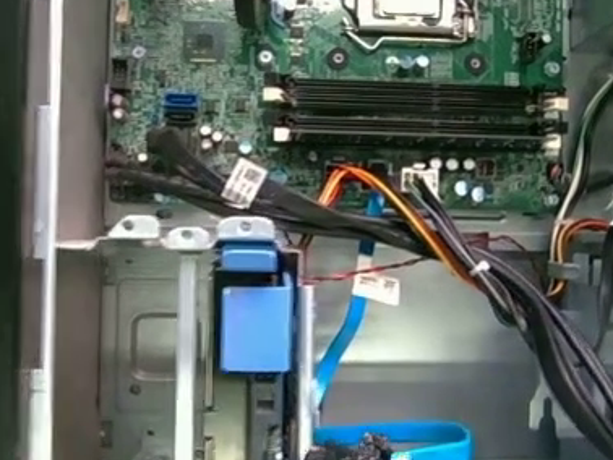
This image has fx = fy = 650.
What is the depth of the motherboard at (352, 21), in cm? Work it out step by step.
True size ≈ 24.1 cm
Opposite edges: (114, 21), (561, 21)
Apparent size = 561 - 114 = 447 px
Depth = focal length · true size / apparent size = 650 · 24.1 / 447 = 35.0 cm
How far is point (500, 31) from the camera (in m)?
0.349
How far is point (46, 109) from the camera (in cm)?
18.6
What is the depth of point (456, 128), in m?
0.340
